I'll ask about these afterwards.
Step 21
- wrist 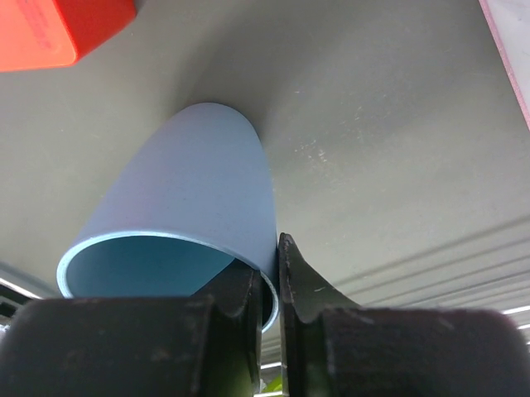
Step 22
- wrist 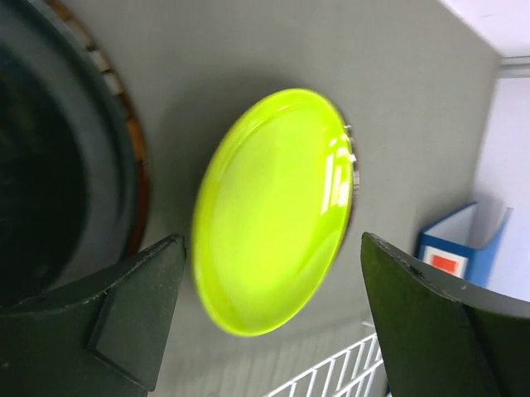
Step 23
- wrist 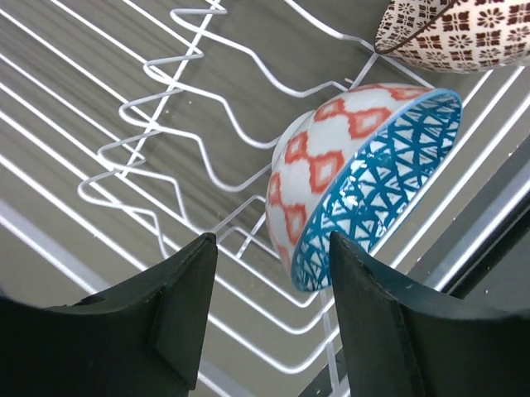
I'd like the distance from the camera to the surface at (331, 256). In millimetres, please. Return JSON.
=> {"result_mm": 140}
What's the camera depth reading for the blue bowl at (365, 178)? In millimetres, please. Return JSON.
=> {"result_mm": 206}
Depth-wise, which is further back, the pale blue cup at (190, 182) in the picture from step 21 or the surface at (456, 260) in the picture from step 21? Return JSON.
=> {"result": "surface at (456, 260) in the picture from step 21"}
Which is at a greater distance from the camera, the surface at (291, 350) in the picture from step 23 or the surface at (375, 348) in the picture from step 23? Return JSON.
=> {"result": "surface at (291, 350) in the picture from step 23"}
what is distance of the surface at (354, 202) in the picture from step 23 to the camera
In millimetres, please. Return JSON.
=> {"result_mm": 208}
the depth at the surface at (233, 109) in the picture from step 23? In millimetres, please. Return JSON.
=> {"result_mm": 249}
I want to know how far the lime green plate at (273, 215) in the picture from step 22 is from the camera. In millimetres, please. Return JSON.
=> {"result_mm": 218}
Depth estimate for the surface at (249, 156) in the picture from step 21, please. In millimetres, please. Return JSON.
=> {"result_mm": 137}
